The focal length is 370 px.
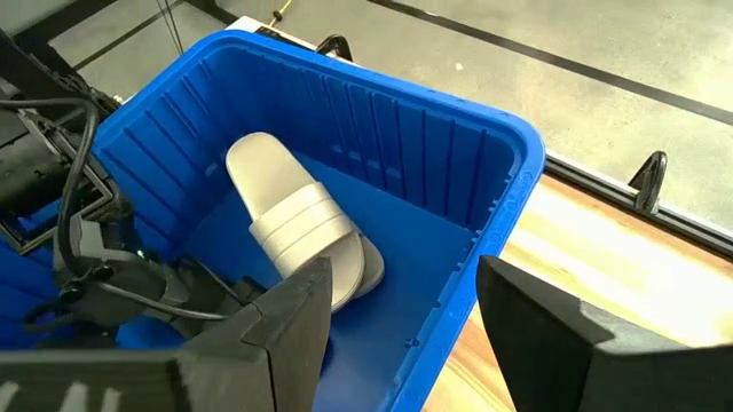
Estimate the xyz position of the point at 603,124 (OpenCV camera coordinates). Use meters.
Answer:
(0.876, -0.304, 1.348)

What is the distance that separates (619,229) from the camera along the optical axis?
45.2 cm

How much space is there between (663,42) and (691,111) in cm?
38.5

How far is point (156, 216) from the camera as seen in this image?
475 mm

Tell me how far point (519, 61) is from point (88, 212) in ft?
5.50

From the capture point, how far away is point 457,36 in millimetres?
1711

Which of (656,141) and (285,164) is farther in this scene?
(656,141)

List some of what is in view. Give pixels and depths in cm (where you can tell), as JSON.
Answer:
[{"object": "light grey slide", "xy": [292, 218], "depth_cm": 40.4}, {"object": "bin", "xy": [504, 184]}]

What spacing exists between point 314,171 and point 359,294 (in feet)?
0.70

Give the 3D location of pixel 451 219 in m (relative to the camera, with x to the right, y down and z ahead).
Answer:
(0.113, 0.016, 0.482)

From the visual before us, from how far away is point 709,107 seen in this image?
4.327 ft

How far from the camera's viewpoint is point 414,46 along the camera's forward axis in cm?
171.7

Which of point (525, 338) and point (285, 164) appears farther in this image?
point (285, 164)

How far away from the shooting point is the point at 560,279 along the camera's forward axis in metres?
0.44

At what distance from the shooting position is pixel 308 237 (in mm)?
399

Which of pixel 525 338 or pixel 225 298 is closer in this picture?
pixel 525 338

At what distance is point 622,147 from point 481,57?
674 millimetres

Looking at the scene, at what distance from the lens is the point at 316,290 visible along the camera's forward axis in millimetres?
84
